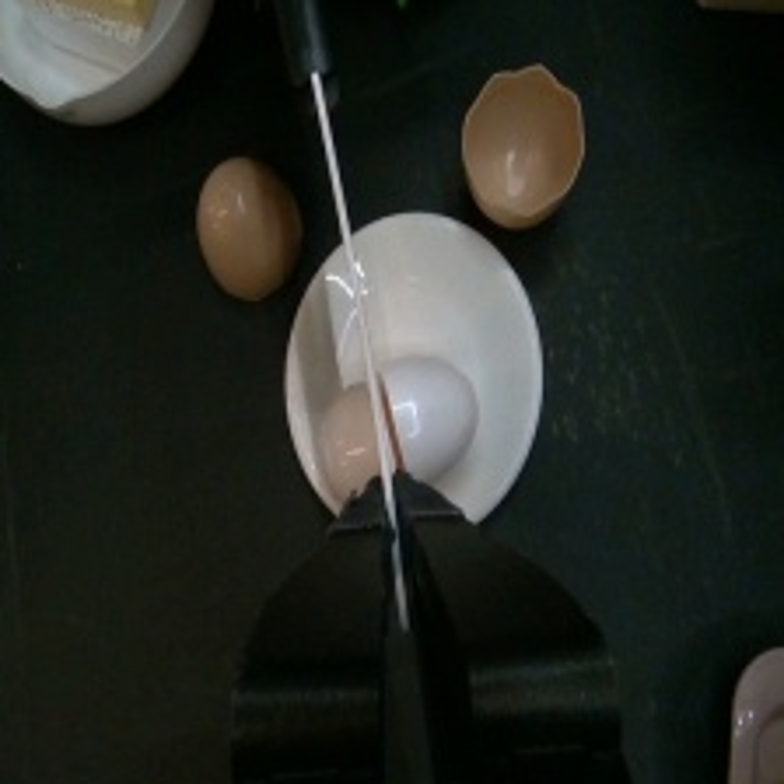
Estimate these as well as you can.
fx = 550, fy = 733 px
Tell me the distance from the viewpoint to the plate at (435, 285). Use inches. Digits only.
8.7

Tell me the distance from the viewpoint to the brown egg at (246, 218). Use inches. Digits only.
8.6

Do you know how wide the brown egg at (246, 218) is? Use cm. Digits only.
4.1

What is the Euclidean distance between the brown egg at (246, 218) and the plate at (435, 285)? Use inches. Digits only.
3.1

